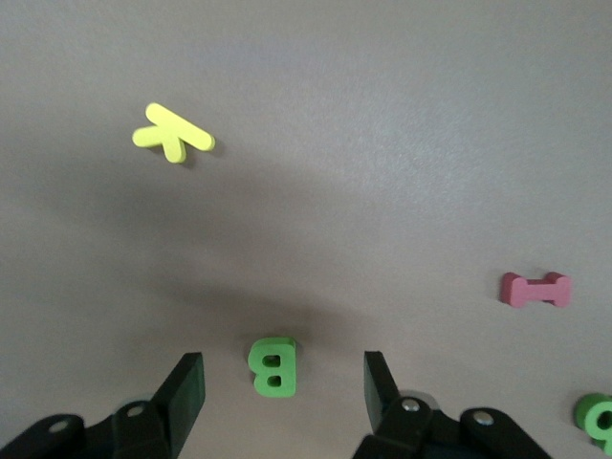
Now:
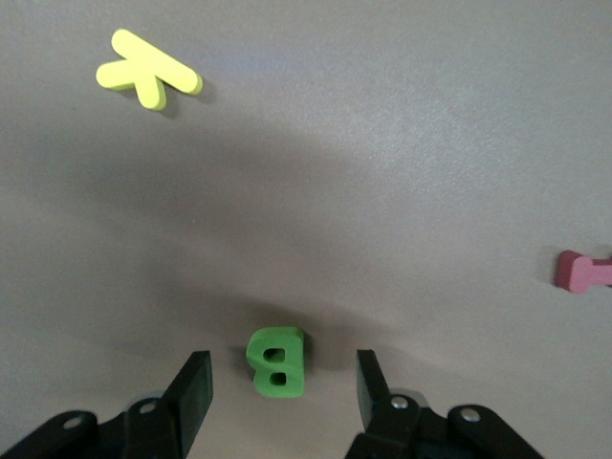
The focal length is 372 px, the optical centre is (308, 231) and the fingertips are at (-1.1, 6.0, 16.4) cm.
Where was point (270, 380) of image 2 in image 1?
[267, 382]
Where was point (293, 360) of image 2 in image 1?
[287, 366]
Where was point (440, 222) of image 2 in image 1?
[406, 250]
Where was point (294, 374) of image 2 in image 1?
[287, 377]
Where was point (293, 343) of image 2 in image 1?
[287, 351]
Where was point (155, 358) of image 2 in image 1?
[161, 352]
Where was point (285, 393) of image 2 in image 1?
[280, 393]
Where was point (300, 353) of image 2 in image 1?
[293, 359]
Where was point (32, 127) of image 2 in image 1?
[77, 175]
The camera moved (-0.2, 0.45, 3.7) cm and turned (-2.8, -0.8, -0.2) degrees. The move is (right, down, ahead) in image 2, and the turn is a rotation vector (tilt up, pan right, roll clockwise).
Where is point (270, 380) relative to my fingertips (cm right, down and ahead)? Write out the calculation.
Same point in image 1: (267, 382)
Lens distortion: small
With the camera's turn undone = (267, 382) rotated by (2.8, 0.8, 0.2) degrees = (272, 361)
Disparity in y = 361 − 380 = -19 px
Pixels from centre = 361 − 231 = 130 px
Depth = (focal length × move down − pixels from centre × move ahead) ÷ disparity = (372 × 0.45 − 130 × 3.7) ÷ (-19) = (167.4 − 481) ÷ (-19) = -313.6 ÷ (-19) = 16.5 cm
Right of the camera = (x − centre x) × depth ÷ focal length = (270 − 308) × 16.5 ÷ 372 = -1.7 cm
Down from the camera = (y − centre y) × depth ÷ focal length = (380 − 231) × 16.5 ÷ 372 = 6.6 cm
From the fingertips = (right, down, depth) − fingertips = (-1.7, 6.6, 16.5) − (-1.1, 6.0, 16.4) = (-0.6, 0.6, 0.1) cm
Would the fingertips close on that exact spot? yes
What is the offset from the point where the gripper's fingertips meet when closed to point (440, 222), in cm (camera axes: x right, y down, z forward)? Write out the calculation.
Same point in image 1: (406, 250)
Lens distortion: small
With the camera's turn undone = (406, 250) rotated by (2.8, 0.8, 0.2) degrees = (411, 232)
Disparity in x = 411 − 440 = -29 px
Pixels from centre = 411 − 308 = 103 px
Depth = (focal length × move right − pixels from centre × move ahead) ÷ disparity = (372 × (-0.2) − 103 × 3.7) ÷ (-29) = (-74.4 − 381.1) ÷ (-29) = -455.5 ÷ (-29) = 15.7 cm
Right of the camera = (x − centre x) × depth ÷ focal length = (440 − 308) × 15.7 ÷ 372 = 5.6 cm
Down from the camera = (y − centre y) × depth ÷ focal length = (222 − 231) × 15.7 ÷ 372 = -0.4 cm
From the fingertips = (right, down, depth) − fingertips = (5.6, -0.4, 15.7) − (-1.1, 6.0, 16.4) = (6.7, -6.4, -0.7) cm
Would the fingertips close on that exact spot? no
